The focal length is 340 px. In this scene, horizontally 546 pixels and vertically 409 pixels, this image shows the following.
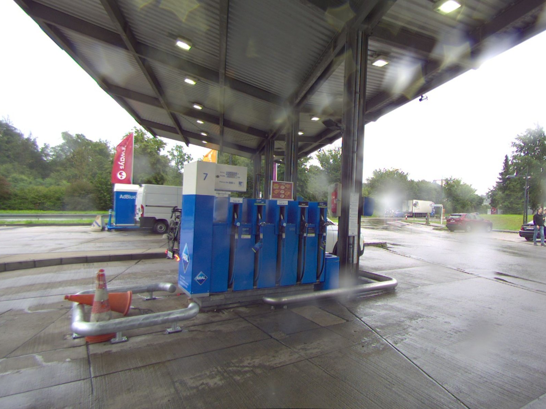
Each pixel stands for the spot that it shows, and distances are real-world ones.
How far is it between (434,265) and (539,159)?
5164cm

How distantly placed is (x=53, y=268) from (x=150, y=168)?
3724cm

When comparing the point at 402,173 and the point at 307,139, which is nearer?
the point at 307,139

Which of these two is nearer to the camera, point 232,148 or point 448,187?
point 232,148

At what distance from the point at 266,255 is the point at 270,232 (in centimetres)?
35

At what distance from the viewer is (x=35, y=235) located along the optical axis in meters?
14.6

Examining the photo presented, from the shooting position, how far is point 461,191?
7527 cm

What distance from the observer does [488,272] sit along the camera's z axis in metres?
7.77

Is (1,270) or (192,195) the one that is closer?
(192,195)

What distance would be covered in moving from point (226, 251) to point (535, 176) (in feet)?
179

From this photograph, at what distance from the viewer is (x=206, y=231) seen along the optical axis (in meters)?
4.73

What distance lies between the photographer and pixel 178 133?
21.3 metres

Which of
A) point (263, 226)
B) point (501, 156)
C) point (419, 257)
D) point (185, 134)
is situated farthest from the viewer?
point (501, 156)

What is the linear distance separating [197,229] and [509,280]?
21.8 ft

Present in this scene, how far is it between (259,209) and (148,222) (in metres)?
13.6

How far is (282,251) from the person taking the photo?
5320 mm

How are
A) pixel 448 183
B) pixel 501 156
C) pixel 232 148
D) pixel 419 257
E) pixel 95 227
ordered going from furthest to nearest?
pixel 448 183 > pixel 501 156 > pixel 232 148 > pixel 95 227 > pixel 419 257

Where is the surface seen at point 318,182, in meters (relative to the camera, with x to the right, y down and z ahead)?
(8.33, -3.94, 61.30)

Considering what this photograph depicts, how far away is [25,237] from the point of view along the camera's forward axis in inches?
552

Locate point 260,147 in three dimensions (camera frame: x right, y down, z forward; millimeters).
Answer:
(-752, -3560, 21900)

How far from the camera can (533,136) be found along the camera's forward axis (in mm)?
46481

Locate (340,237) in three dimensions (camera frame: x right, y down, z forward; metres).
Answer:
(1.30, 0.61, 6.37)

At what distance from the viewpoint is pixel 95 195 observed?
40.1 metres
